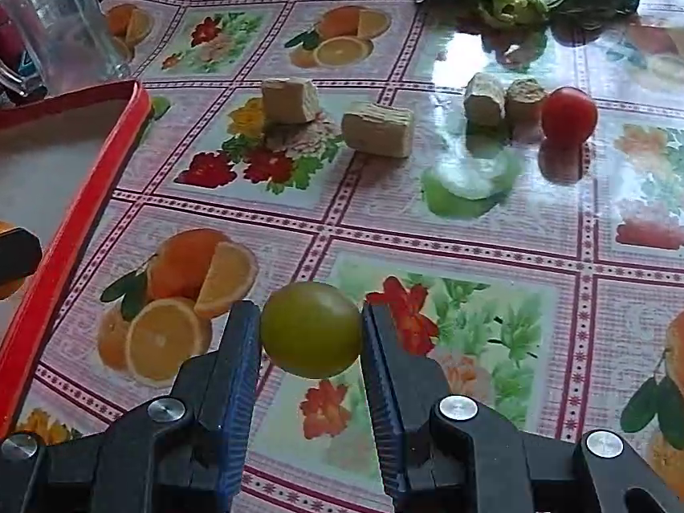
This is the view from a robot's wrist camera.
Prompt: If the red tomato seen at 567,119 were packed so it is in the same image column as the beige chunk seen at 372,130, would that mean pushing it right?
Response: no

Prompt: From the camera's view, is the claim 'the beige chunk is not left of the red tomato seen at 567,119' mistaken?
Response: yes

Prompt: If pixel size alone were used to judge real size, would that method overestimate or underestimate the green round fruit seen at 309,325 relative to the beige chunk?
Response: overestimate

